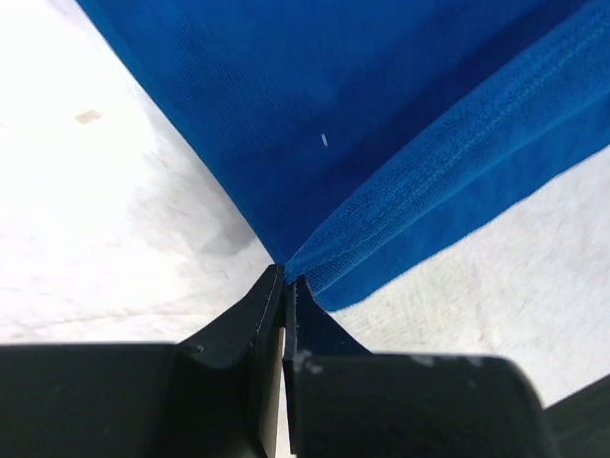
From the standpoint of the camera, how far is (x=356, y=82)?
188mm

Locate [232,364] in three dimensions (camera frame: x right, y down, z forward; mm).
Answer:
(-11, 20, 58)

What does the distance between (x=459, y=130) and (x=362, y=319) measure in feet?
0.429

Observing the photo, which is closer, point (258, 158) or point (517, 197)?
point (258, 158)

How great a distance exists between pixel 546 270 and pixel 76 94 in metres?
0.298

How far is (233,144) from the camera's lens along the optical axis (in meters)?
0.186

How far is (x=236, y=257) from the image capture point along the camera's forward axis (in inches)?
8.46

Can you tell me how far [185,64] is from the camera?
0.561 ft

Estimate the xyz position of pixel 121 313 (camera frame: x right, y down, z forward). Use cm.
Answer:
(-10.1, 4.6, 21.1)

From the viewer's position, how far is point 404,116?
0.198 metres

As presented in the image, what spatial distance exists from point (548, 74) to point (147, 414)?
21.0 centimetres

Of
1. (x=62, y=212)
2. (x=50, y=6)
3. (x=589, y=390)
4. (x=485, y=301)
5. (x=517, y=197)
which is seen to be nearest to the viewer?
(x=50, y=6)

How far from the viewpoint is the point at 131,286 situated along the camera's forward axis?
0.207m

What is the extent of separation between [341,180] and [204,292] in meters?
0.097

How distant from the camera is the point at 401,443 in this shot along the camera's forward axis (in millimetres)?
28

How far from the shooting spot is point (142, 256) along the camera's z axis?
203 mm

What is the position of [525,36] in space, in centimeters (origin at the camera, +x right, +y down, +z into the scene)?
(11.0, -9.6, 19.6)

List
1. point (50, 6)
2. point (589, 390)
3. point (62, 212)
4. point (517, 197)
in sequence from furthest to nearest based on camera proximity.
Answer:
point (589, 390), point (517, 197), point (62, 212), point (50, 6)

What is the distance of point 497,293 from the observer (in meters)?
0.266

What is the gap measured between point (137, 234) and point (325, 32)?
13.4 centimetres

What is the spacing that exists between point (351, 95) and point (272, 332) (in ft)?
0.436

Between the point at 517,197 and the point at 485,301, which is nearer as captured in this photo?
the point at 517,197

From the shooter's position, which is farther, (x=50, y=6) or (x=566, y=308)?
(x=566, y=308)
